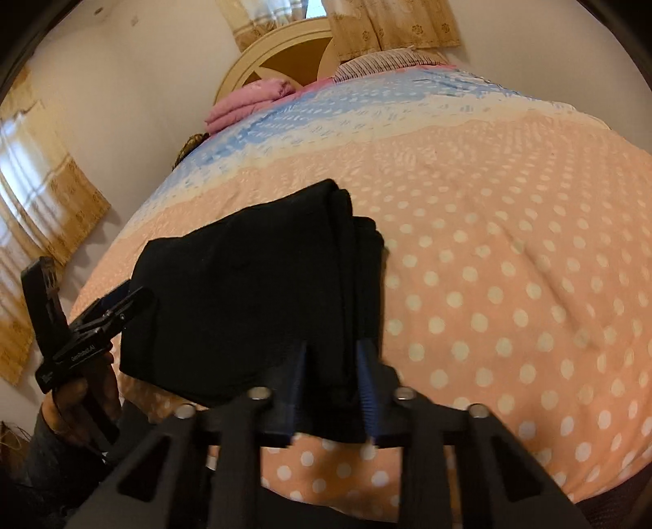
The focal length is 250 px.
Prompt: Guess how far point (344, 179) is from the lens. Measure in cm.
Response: about 26.7 cm

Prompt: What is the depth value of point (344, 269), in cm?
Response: about 14.5 cm

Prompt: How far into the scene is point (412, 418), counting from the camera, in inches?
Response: about 2.5 in

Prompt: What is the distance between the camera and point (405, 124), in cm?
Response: about 35.0 cm

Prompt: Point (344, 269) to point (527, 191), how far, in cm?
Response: about 15.6 cm

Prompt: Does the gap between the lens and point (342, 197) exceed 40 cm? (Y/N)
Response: N

